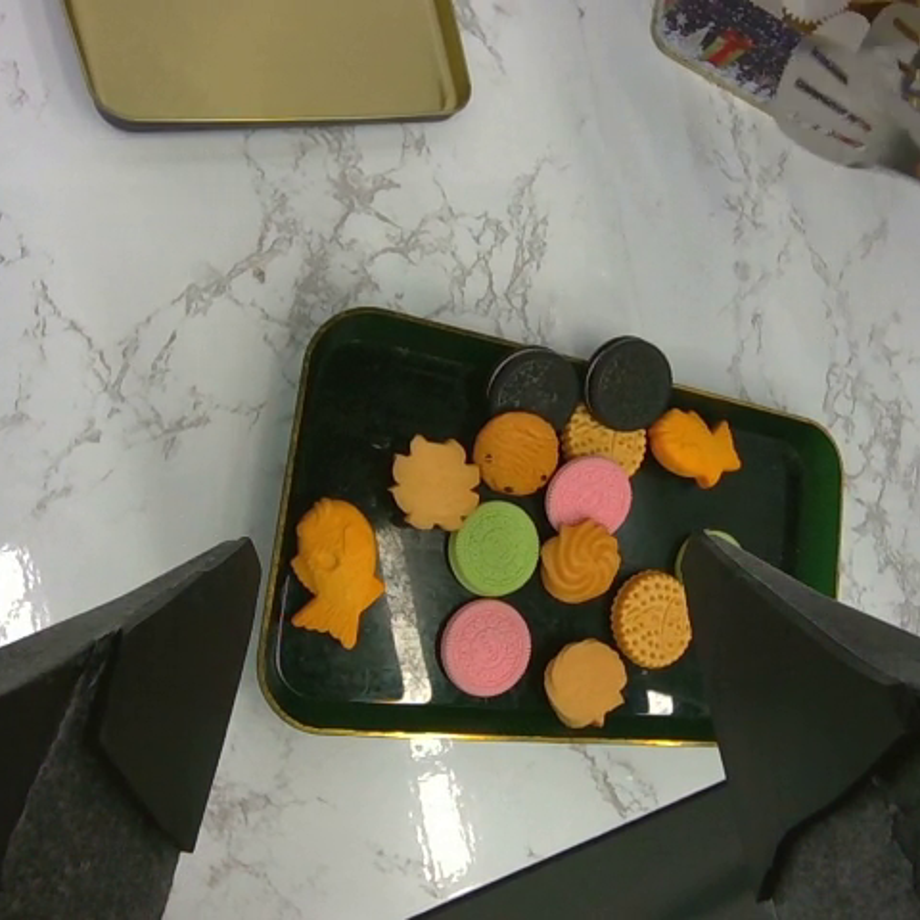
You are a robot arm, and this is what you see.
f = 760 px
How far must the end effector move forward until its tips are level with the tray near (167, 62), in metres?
roughly 0.261 metres
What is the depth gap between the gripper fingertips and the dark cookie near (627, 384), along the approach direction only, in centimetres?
roughly 18.1 centimetres
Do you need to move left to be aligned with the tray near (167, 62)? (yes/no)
yes
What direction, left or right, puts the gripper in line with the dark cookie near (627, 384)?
right
